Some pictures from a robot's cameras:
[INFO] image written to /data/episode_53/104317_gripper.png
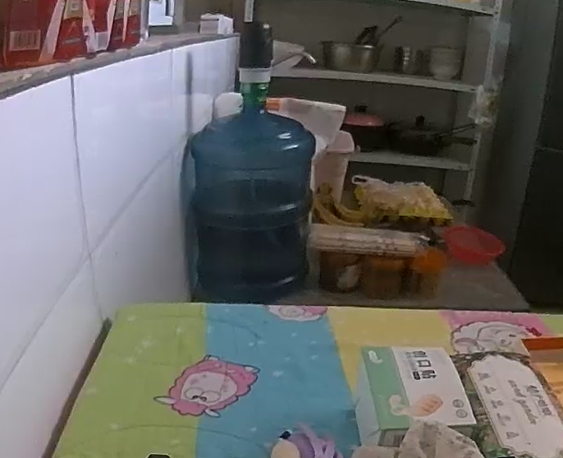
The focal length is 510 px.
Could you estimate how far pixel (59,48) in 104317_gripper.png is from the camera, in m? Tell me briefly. Somewhere near 0.406 m.
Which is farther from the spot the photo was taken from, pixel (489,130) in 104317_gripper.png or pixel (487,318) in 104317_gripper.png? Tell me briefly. Farther: pixel (489,130) in 104317_gripper.png
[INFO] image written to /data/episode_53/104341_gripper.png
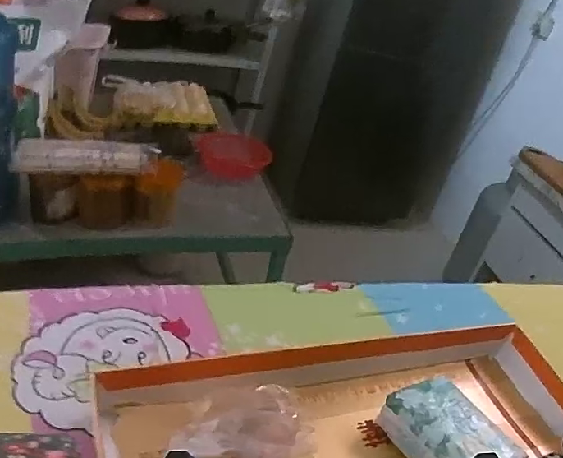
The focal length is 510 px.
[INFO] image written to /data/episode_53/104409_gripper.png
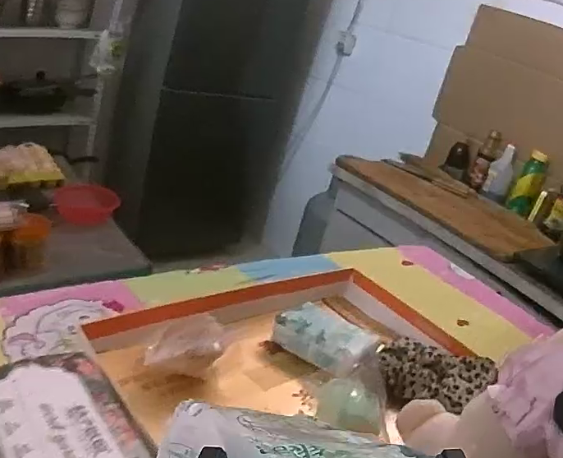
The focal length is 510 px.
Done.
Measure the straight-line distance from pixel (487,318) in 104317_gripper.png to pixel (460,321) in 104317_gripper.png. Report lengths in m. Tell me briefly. Roughly 0.036 m.
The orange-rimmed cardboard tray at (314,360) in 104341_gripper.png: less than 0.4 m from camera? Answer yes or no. yes
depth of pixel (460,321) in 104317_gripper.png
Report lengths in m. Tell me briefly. Maybe 0.530 m.
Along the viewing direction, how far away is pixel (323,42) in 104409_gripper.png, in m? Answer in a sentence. Its depth is about 2.238 m.
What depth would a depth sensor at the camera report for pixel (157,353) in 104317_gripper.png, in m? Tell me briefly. 0.474 m.
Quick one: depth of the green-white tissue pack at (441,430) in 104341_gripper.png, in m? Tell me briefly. 0.247 m from the camera.
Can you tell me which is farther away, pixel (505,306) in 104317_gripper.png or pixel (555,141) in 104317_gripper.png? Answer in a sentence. My answer is pixel (555,141) in 104317_gripper.png.
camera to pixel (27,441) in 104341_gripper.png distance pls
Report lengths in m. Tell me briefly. 0.174 m or so.
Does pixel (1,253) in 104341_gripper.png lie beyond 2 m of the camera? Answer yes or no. no
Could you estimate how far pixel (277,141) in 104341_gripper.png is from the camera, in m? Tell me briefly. Around 2.232 m.
